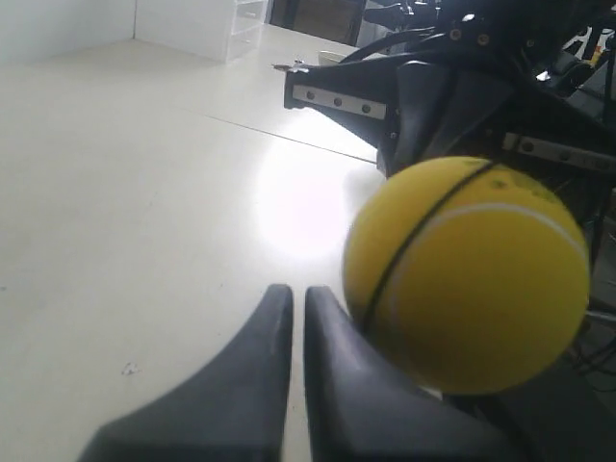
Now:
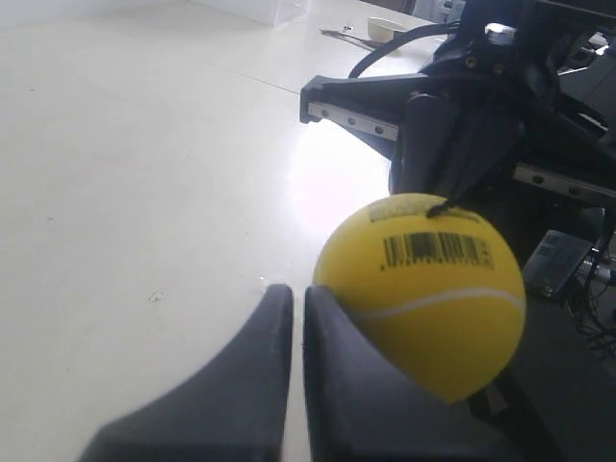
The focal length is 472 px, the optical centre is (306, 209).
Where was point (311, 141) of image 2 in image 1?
[277, 179]
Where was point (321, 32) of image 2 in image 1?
[274, 66]
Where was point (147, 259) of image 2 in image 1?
[116, 325]
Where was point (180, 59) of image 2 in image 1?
[133, 101]
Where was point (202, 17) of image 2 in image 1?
[152, 57]
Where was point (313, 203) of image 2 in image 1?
[286, 245]
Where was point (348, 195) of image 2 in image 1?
[321, 234]
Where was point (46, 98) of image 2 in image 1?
out of view
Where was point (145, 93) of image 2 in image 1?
[99, 139]
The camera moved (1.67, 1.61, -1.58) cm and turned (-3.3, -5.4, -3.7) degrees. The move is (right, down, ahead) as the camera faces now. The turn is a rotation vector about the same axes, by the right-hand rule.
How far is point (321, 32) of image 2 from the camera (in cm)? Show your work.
Match in image 1: (274, 66)
Lens distortion: small
Without the rotation = (274, 66) rotated by (3.3, 5.4, 3.7) degrees = (329, 36)
Disparity in x = 329 - 321 = 8 px, too small to triangulate
Depth ≈ 121.8 cm
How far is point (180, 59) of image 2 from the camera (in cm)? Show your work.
Match in image 1: (133, 101)
Lens distortion: small
Without the rotation = (133, 101) rotated by (3.3, 5.4, 3.7) degrees = (188, 66)
Disparity in x = 188 - 180 = 8 px, too small to triangulate
Depth ≈ 79.7 cm
